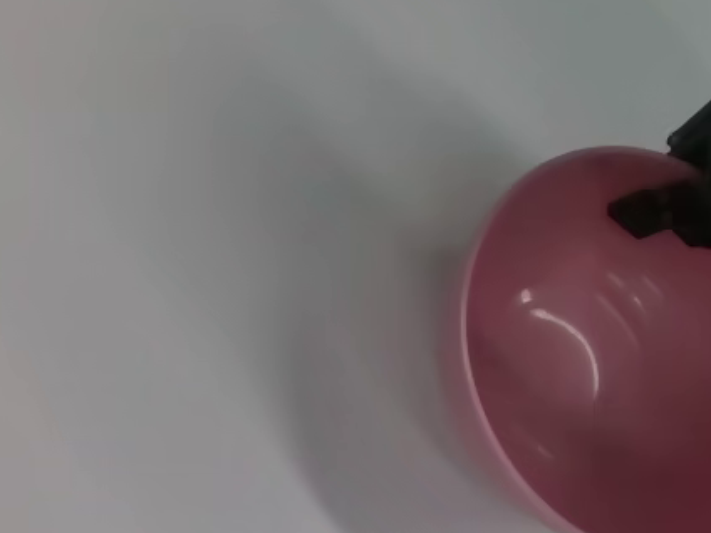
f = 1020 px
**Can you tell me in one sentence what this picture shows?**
A shiny pink bowl is held at its rim by black gripper fingers, against a plain whitish surface with soft shadows.

**What's the range from the camera to the tabletop at (148, 148) in cm? Roughly is fine. Format: JSON**
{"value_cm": 43}

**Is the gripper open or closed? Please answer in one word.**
Closed

**How far is the tabletop at (148, 148) from the spot at pixel (322, 399) in cm? Roughly is fine. Format: JSON**
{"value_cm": 13}

**Compute the depth of the spot at pixel (275, 344) in camera coordinates. [cm] Roughly is fine. Format: JSON**
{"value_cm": 43}

**In the actual world, the spot at pixel (218, 94) is how far from the spot at pixel (259, 200) in cm? Roughly is fine. Format: JSON**
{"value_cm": 5}

